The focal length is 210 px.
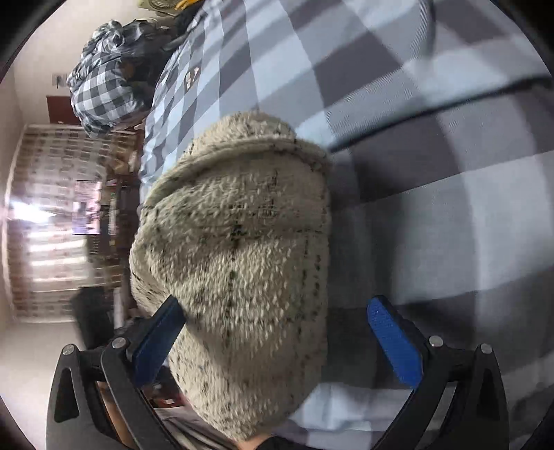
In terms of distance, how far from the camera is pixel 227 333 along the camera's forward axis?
0.089 meters

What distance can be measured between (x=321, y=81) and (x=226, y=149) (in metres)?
0.122

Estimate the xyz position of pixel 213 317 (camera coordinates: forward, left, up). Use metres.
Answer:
(0.090, 0.029, -0.037)

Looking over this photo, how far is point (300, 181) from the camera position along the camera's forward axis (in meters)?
0.103

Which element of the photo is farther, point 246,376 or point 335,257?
point 335,257

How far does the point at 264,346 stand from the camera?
88mm

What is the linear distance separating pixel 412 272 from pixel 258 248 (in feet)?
0.319

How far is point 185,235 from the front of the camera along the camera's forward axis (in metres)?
0.094

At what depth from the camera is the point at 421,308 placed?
11.0 centimetres

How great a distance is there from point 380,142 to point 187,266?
0.459ft

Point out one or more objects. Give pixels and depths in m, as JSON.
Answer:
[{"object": "cover", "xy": [450, 207], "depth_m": 0.095}]

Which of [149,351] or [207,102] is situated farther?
[207,102]

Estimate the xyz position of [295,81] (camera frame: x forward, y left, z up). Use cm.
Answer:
(16.5, -1.8, 14.9)

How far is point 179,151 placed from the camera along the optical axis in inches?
14.12

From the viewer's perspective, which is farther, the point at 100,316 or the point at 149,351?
the point at 100,316

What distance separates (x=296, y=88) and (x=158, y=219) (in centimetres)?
16.6

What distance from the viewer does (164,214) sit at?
94 mm

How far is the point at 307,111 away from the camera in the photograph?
15.7 centimetres
